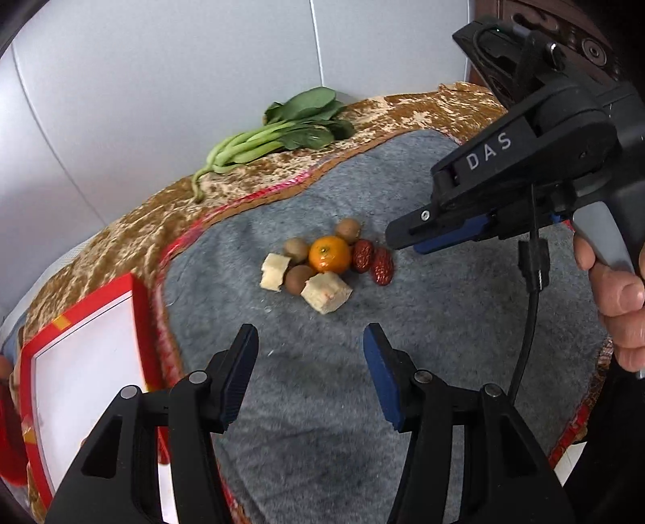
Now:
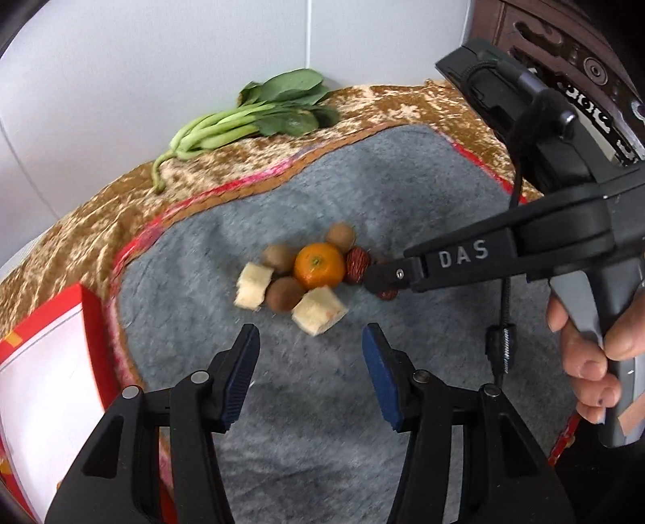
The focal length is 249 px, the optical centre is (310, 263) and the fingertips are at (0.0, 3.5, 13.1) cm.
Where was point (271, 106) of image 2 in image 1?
[292, 123]
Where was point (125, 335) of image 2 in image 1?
[167, 313]
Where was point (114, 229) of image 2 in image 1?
[160, 231]
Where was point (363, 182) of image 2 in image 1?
[371, 184]
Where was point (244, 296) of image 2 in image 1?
[267, 279]
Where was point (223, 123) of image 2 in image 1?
[252, 140]
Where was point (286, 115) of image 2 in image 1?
[306, 131]
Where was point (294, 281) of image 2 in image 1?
[308, 268]
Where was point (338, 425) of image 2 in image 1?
[339, 388]
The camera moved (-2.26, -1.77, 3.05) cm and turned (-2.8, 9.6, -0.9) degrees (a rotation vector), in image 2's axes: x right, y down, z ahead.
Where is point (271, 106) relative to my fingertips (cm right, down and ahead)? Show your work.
Same point in image 1: (292, 123)
Lens distortion: too large to triangulate
Estimated depth ≈ 23.2 cm
Right of the camera ≈ -4.3 cm
Down from the camera ≈ -17.3 cm
Offset = (right, down, depth) - fingertips = (-4.3, -17.3, 23.2) - (0.0, 3.5, 13.1) = (-4.3, -20.8, 10.1) cm
Between the fingers? no
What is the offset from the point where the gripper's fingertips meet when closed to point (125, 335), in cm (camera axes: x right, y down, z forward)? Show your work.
Same point in image 1: (167, 313)
Lens distortion: too large to triangulate
Estimated depth ≈ 12.8 cm
Right of the camera ≈ -12.5 cm
Down from the camera ≈ 4.8 cm
Offset = (right, down, depth) - fingertips = (-12.5, 4.8, 12.8) - (0.0, 3.5, 13.1) = (-12.5, 1.3, -0.3) cm
Between the fingers? no
